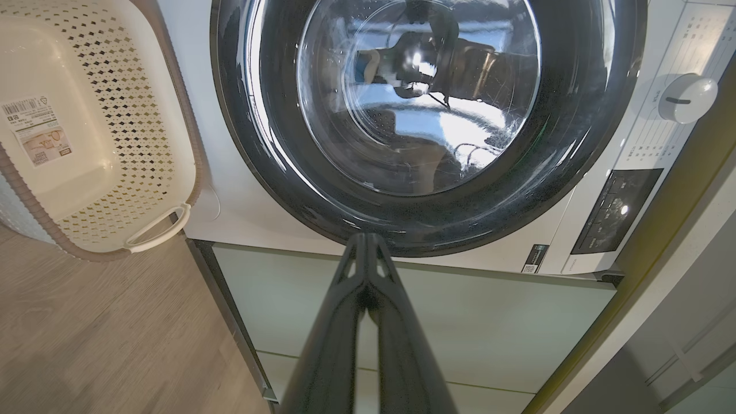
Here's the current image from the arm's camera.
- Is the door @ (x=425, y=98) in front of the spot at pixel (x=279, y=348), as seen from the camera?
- Yes
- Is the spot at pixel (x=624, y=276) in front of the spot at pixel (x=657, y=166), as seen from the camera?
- No
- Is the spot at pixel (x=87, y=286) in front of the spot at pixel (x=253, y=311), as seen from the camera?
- Yes
